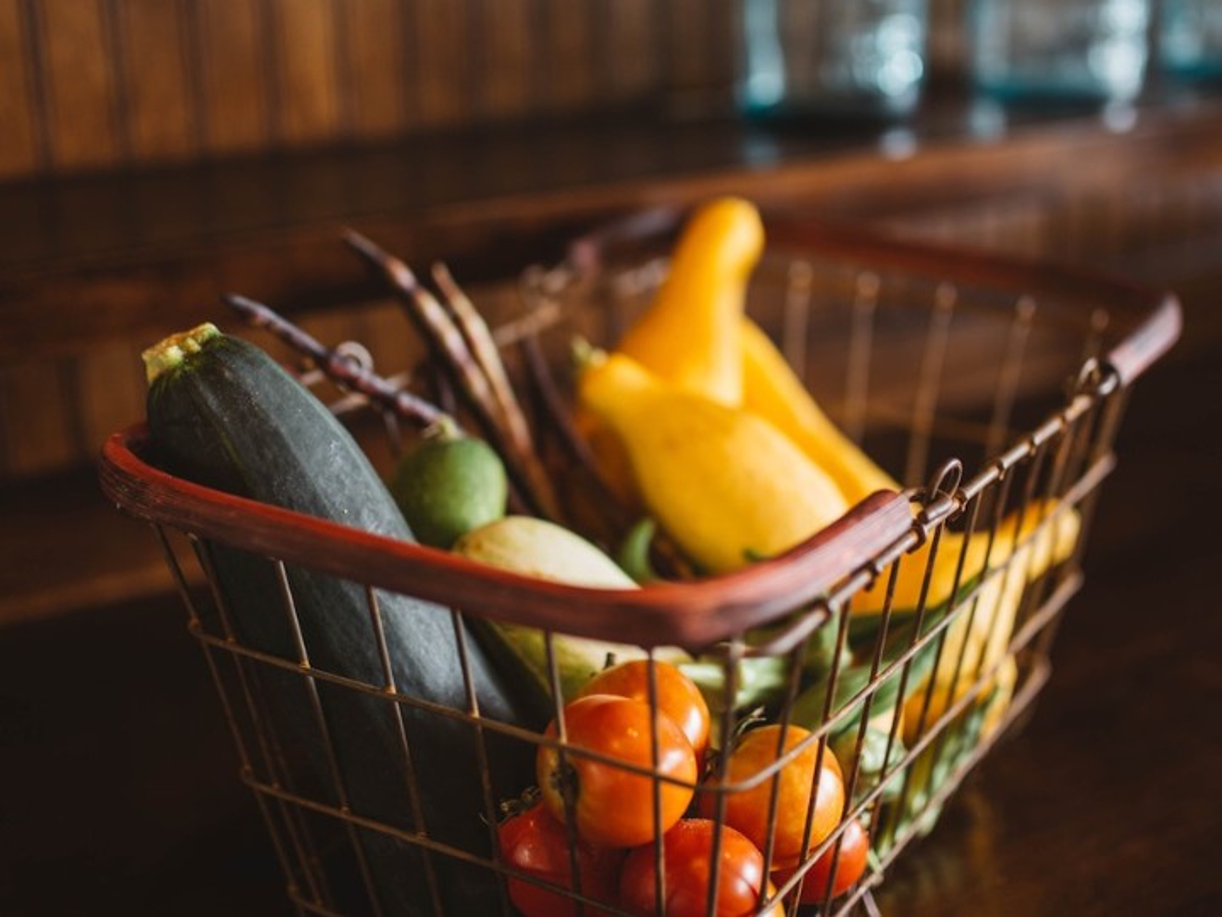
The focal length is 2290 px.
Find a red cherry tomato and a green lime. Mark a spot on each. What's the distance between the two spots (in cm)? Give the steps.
Red cherry tomato: pixel (615, 783), depth ≈ 72.4 cm
Green lime: pixel (450, 488), depth ≈ 87.0 cm
Difference in the image plane ≈ 11.8 cm
Depth difference = 87.0 − 72.4 = 14.6 cm
Total distance = √(difference in the image plane² + depth difference²) = √(11.8² + 14.6²) = 18.8 cm
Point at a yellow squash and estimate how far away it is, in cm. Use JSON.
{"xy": [711, 469], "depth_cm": 95.5}
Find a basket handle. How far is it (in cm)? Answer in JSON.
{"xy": [506, 588], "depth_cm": 67.5}
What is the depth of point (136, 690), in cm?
104.0
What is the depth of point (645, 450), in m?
0.968
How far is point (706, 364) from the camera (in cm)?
104.7
